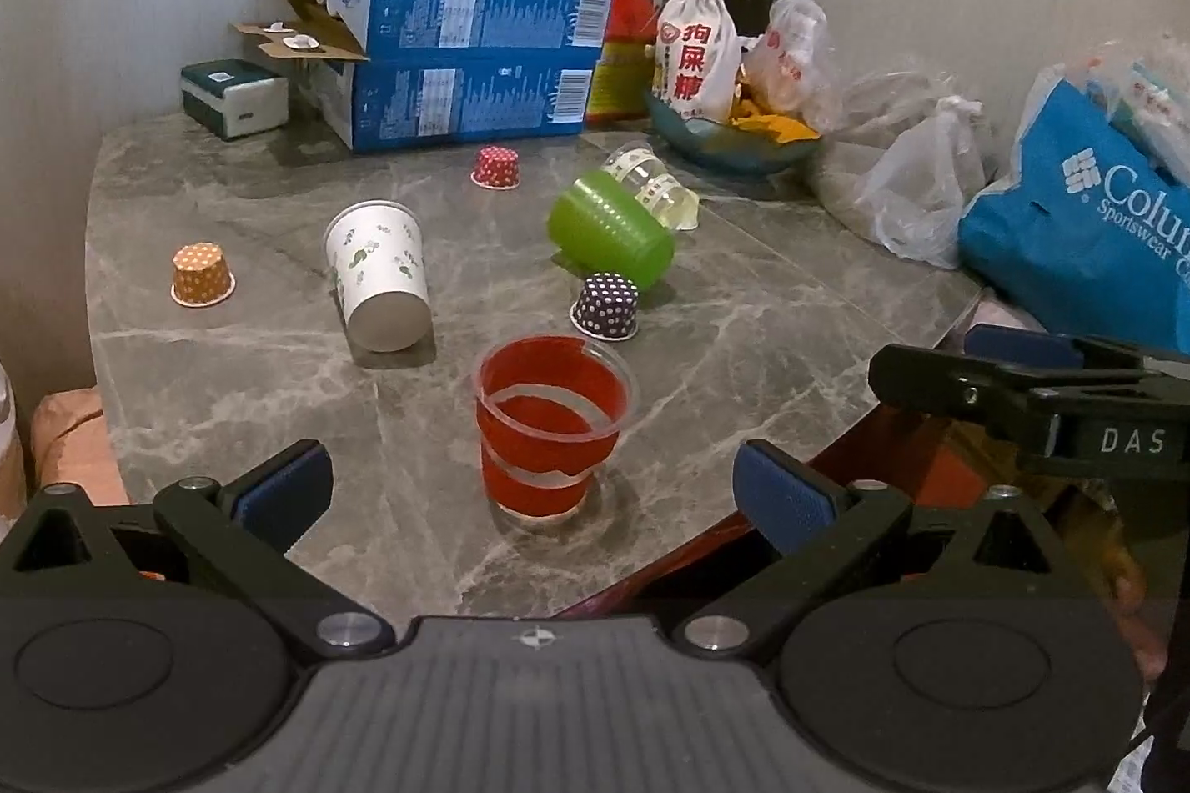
Question: In image coordinates where x increases rightward, what sign, positive or negative, does the horizontal displacement from the white leaf-print paper cup @ (371, 243) to the green cup @ (598, 225) have?
Answer: Positive.

Question: If the green cup @ (598, 225) were knocked directly away from the white leaf-print paper cup @ (371, 243), would it slide toward the right or left edge of the picture?
Answer: Right.

